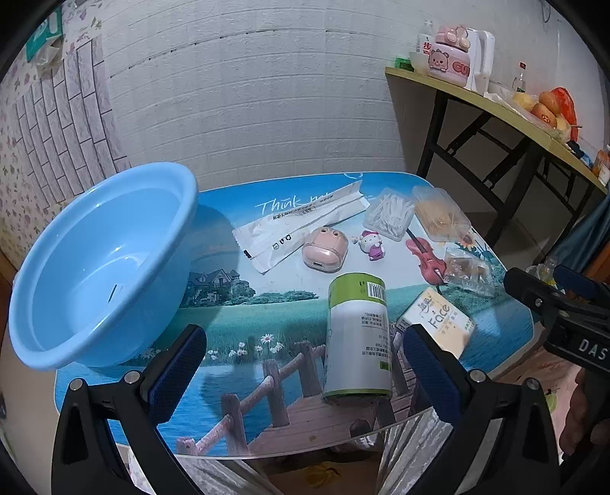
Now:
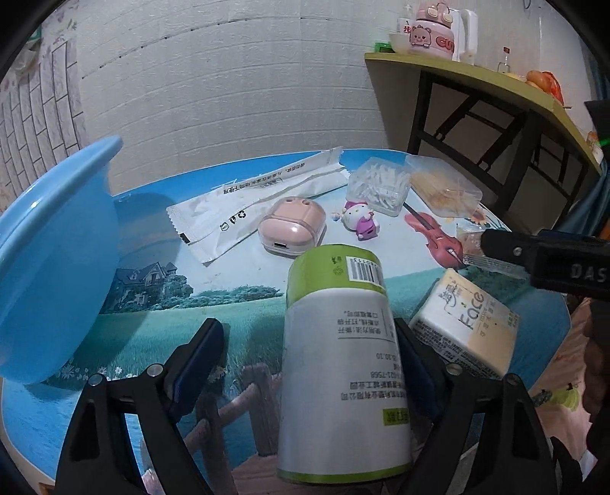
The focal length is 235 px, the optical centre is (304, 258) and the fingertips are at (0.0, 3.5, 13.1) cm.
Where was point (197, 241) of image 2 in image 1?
[255, 256]
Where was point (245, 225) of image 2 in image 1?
[290, 245]
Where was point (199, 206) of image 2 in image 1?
[255, 229]
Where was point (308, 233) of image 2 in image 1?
[336, 257]
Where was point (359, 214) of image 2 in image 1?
[371, 242]
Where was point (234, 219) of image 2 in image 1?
[282, 241]
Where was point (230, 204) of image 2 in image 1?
[279, 230]
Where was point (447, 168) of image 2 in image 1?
[445, 199]
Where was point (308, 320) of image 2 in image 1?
[344, 316]
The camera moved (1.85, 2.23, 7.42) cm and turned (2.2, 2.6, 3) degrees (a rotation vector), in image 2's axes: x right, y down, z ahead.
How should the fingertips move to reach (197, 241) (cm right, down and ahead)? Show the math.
In image 1: (255, 256)
Lens distortion: too large to triangulate
Estimated depth ≈ 15.6 cm
Right of the camera ≈ -7.7 cm
Down from the camera ≈ -1.2 cm
From the fingertips = (right, down, depth) - fingertips = (-7.7, -1.2, 15.6) - (0.0, 3.5, 13.1) = (-7.7, -4.7, 2.5) cm
Between the fingers? no
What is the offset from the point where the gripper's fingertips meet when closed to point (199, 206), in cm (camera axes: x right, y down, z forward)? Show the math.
In image 1: (255, 229)
Lens distortion: too large to triangulate
Estimated depth ≈ 16.5 cm
Right of the camera ≈ -8.1 cm
Down from the camera ≈ -4.0 cm
From the fingertips = (right, down, depth) - fingertips = (-8.1, -4.0, 16.5) - (0.0, 3.5, 13.1) = (-8.1, -7.5, 3.4) cm
Between the fingers? no
